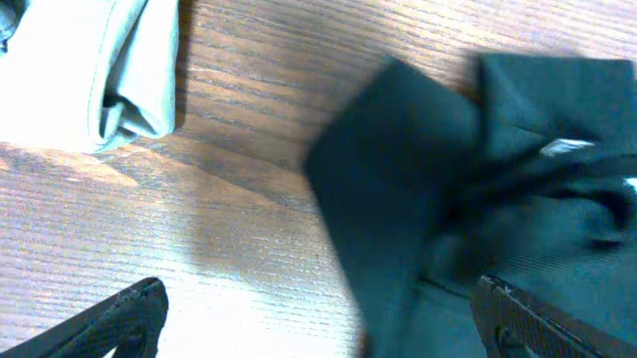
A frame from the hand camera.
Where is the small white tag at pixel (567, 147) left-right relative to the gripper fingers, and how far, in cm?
right: 16.2 centimeters
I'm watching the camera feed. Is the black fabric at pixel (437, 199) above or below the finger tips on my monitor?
above
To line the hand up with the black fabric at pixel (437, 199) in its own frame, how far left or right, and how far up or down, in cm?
right: 7.1 centimeters, down: 2.5 centimeters
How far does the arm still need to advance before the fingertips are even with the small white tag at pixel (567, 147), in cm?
12.7 centimeters
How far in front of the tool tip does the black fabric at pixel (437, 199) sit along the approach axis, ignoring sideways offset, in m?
0.100 meters
